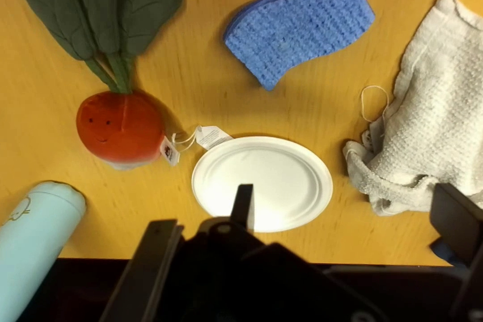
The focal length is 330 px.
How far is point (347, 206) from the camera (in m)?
0.43
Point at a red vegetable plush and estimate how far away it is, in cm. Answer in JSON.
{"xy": [121, 127], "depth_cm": 28.9}
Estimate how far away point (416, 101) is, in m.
0.27
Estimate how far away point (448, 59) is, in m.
0.26
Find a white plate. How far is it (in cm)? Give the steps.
Location: (268, 179)
Edges: (192, 171), (331, 196)
Apparent size = sqrt((331 - 192)**2 + (196 - 171)**2) = 141 px
Real size ~ 16.7 cm
Depth = focal length * real size / apparent size = 330 * 16.7 / 141 = 39.1 cm
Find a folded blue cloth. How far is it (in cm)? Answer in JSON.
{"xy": [299, 33], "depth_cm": 24.9}
